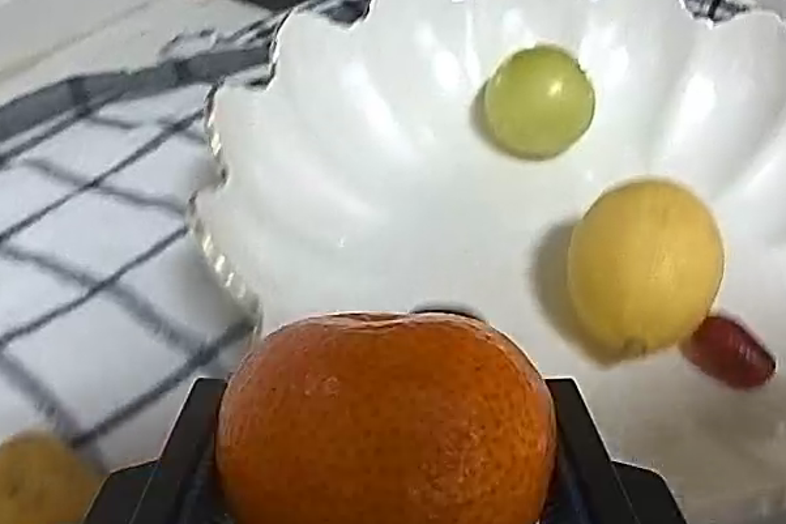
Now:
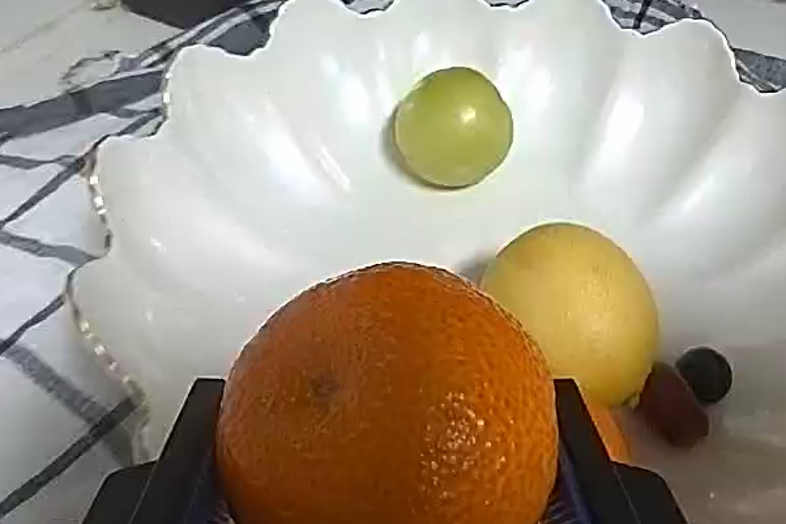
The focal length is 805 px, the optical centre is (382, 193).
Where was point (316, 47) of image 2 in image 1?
[413, 20]
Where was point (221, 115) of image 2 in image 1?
[324, 77]
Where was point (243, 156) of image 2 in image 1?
[343, 116]
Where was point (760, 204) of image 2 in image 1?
out of view
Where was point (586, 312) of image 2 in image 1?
[668, 253]
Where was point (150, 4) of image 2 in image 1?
out of view
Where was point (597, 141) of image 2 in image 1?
[670, 122]
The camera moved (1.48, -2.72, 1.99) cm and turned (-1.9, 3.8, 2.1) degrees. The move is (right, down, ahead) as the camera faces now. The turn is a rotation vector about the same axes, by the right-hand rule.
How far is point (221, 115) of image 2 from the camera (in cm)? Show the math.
In image 1: (324, 77)
Lens distortion: small
Without the rotation = (324, 77) rotated by (1.9, -3.8, -2.1) degrees = (265, 52)
Shift in y = 52 − 115 = -63 px
Pixels from centre = 52 − 193 = -141 px
Depth = (focal length × move down − pixels from centre × move ahead) / shift = (805 × (-2.72) − (-141) × 1.99) / (-63) = (-2189.6 − (-280.59)) / (-63) = -1909.01 / (-63) = 30.3 cm
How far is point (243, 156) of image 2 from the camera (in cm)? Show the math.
In image 1: (343, 116)
Lens distortion: small
Without the rotation = (343, 116) rotated by (1.9, -3.8, -2.1) degrees = (286, 91)
Shift in y = 91 − 156 = -65 px
Pixels from centre = 91 − 193 = -102 px
Depth = (focal length × move down − pixels from centre × move ahead) / shift = (805 × (-2.72) − (-102) × 1.99) / (-65) = (-2189.6 − (-202.98)) / (-65) = -1986.62 / (-65) = 30.6 cm
